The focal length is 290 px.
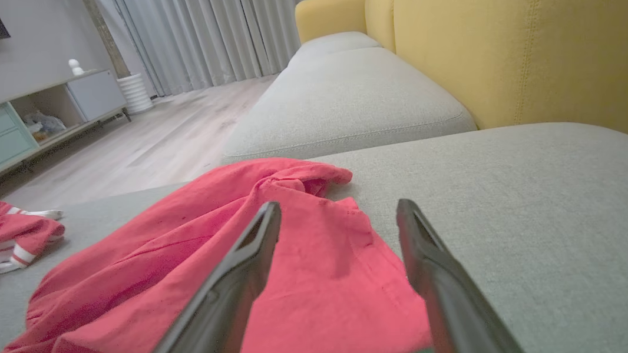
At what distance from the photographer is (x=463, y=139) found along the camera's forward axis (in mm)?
388

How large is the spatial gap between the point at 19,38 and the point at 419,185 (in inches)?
127.72

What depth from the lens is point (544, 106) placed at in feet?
1.546

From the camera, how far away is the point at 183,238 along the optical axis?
8.61 inches

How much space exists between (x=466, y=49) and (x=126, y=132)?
2.629 metres

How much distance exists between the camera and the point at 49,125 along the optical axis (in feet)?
7.365

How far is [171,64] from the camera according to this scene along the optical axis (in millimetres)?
3577

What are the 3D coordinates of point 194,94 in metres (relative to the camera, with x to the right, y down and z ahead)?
(-1.350, -0.928, 3.413)

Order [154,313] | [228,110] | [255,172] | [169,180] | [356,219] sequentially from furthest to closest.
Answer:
[228,110]
[169,180]
[255,172]
[356,219]
[154,313]

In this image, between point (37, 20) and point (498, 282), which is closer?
point (498, 282)

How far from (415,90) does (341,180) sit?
18.05 inches

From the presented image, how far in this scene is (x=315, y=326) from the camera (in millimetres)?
168

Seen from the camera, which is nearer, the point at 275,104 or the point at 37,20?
the point at 275,104

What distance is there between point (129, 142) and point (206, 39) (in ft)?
5.929

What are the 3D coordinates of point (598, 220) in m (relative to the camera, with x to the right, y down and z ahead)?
(0.224, 0.035, 0.207)

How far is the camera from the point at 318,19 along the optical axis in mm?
2519

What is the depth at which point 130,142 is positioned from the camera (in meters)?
2.188

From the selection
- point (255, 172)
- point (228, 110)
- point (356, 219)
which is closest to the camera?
point (356, 219)

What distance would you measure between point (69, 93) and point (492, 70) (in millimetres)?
2794

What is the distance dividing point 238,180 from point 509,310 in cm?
23.2

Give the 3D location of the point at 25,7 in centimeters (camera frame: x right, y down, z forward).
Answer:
(-226.7, -133.3, 234.0)

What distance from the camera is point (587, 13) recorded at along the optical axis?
39.4 centimetres

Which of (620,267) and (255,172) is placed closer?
(620,267)
